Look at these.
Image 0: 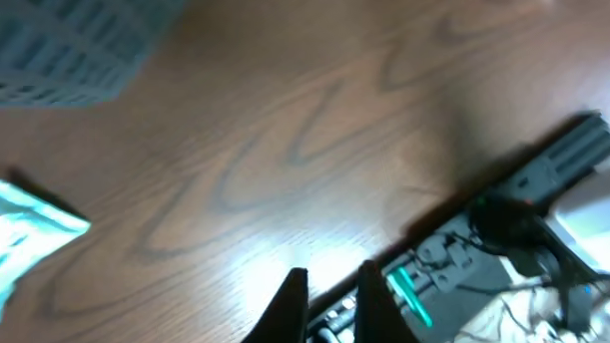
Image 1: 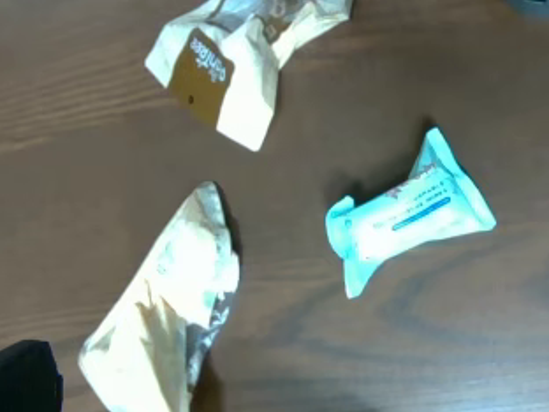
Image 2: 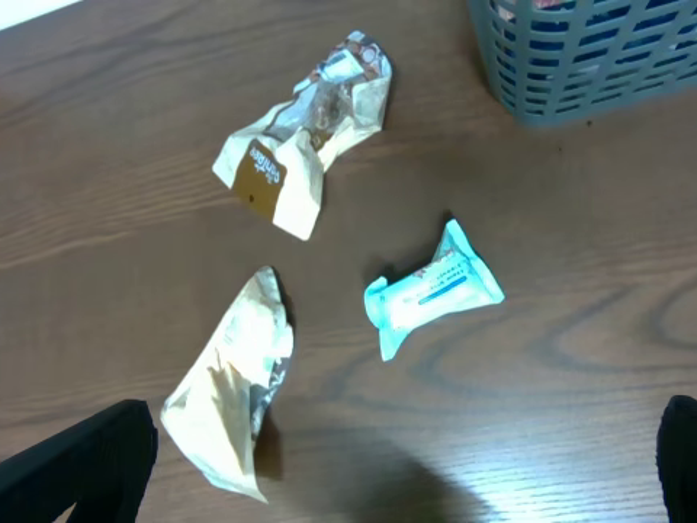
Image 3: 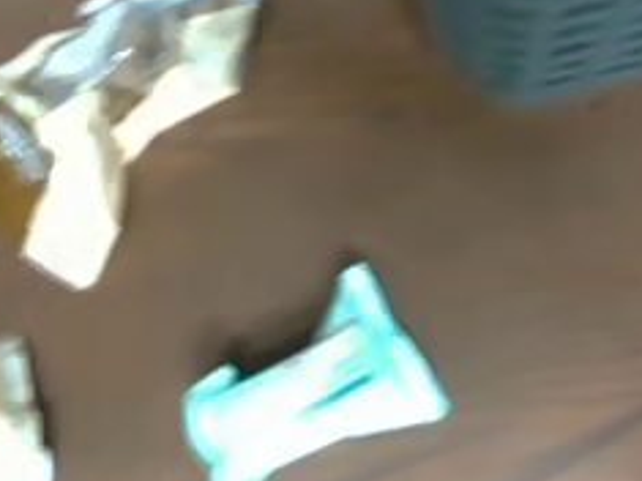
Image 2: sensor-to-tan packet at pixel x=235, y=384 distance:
18 inches.
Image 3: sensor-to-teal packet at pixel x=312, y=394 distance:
17 inches.
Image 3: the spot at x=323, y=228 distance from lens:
20 inches.
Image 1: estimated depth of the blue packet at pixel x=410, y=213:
16 inches.
